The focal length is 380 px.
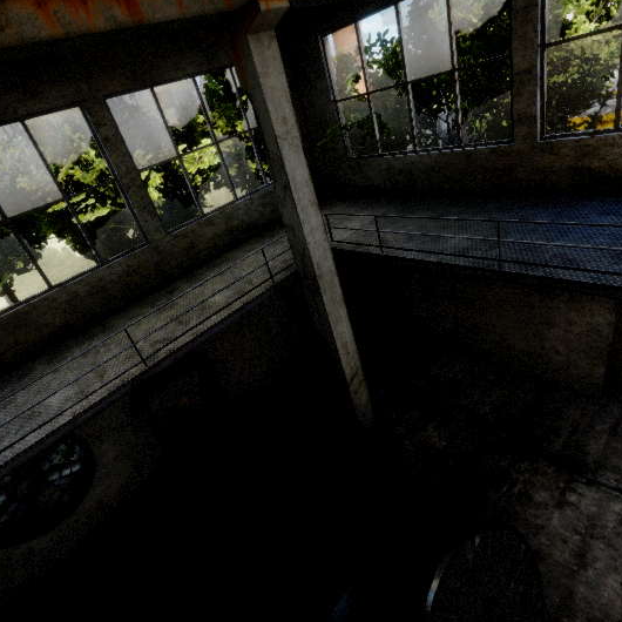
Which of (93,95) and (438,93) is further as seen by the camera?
(438,93)

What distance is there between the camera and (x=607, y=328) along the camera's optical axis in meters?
6.95

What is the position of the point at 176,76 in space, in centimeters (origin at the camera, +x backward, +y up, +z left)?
(-673, 448, 257)

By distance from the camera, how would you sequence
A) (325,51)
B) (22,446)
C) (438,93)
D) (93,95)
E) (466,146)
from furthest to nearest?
(438,93), (325,51), (466,146), (93,95), (22,446)

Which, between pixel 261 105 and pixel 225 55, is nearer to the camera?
pixel 261 105

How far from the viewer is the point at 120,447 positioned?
25.4 feet

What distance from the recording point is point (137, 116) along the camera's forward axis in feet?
41.0

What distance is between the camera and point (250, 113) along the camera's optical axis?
1727 centimetres

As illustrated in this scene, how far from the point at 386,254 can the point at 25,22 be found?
203 inches

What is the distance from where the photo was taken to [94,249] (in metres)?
6.56

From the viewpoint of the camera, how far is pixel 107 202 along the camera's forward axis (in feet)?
35.6

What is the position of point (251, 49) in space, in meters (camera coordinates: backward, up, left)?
(-4.55, 3.36, 0.77)

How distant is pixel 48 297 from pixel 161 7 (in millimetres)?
4861

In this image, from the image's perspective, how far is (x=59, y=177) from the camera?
394 inches

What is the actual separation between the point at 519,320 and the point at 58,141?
46.0 ft

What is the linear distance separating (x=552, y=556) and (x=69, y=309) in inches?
336

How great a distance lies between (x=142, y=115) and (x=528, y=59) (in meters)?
12.0

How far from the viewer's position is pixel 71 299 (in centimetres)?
644

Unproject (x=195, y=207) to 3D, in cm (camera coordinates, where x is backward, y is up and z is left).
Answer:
(-1191, 344, 382)

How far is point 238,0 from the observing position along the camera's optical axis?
429 centimetres

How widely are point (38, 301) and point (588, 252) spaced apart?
814 centimetres

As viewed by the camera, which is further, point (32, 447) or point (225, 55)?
point (225, 55)

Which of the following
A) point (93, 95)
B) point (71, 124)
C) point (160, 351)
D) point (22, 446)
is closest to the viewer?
point (22, 446)
